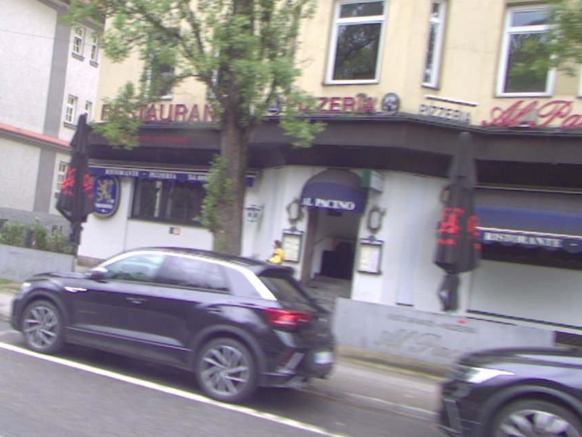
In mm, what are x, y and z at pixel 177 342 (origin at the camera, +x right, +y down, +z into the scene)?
(-1243, 1321, 7305)

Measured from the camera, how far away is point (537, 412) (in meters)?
5.99

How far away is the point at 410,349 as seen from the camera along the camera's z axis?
1066 cm

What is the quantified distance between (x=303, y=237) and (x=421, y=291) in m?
3.13

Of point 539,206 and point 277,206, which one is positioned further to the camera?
point 277,206

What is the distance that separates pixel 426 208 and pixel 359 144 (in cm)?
255

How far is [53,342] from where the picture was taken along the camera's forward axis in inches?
313

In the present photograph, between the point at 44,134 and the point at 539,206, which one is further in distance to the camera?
the point at 44,134

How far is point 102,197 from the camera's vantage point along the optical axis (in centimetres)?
2225

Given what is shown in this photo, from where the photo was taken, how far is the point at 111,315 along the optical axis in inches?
302

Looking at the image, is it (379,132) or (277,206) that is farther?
(277,206)

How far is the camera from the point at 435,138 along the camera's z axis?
16.3 meters

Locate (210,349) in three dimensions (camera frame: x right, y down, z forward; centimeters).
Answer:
(-86, 135, 718)

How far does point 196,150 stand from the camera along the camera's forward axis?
20.6 meters

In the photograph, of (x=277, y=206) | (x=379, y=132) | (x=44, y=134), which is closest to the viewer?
(x=379, y=132)

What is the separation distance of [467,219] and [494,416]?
5754mm

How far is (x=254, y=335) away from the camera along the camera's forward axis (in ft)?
23.0

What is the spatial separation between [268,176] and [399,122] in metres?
4.74

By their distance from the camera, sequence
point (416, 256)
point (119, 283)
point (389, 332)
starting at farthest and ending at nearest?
1. point (416, 256)
2. point (389, 332)
3. point (119, 283)

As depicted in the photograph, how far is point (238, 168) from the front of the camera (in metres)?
13.2

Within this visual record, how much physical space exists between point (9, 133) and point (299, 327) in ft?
84.3

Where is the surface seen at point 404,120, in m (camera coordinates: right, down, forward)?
(2.44, -2.11, 16.09)

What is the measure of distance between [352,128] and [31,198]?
64.7 ft
